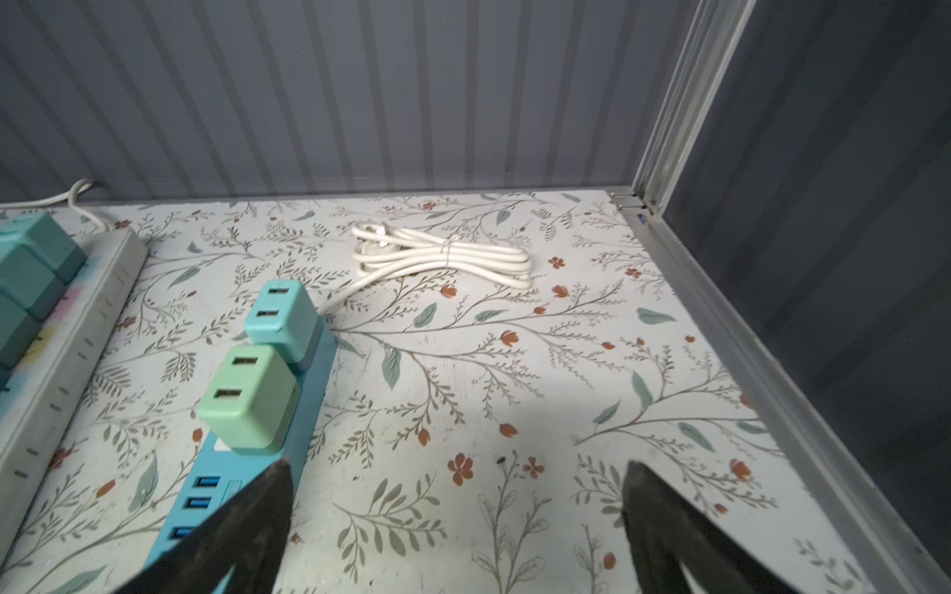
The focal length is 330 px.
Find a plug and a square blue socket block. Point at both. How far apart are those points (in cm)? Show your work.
Plug: at (245, 407), depth: about 16.2 cm
Square blue socket block: at (282, 320), depth: about 19.7 cm
Difference across the image: about 3.6 cm
Depth difference = 19.7 - 16.2 = 3.5 cm
Straight-line distance = sqrt(difference across the image^2 + depth difference^2) = sqrt(3.6^2 + 3.5^2) = 5.0 cm
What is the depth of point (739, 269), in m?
0.352
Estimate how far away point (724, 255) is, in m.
0.370
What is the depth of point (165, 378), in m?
0.258
